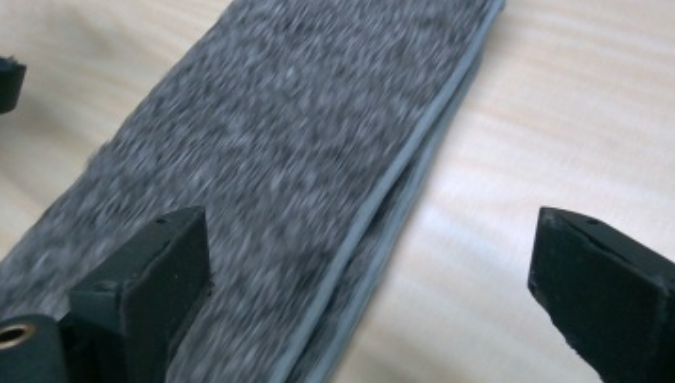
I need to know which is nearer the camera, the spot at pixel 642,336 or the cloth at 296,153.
spot at pixel 642,336

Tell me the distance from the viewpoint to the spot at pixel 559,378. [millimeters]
129

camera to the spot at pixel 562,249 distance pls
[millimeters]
85

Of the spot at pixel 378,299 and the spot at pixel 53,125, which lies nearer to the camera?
spot at pixel 378,299

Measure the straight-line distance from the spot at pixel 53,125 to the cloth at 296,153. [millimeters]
142

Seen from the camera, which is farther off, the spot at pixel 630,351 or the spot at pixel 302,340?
spot at pixel 302,340

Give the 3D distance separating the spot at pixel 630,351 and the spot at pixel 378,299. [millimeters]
87

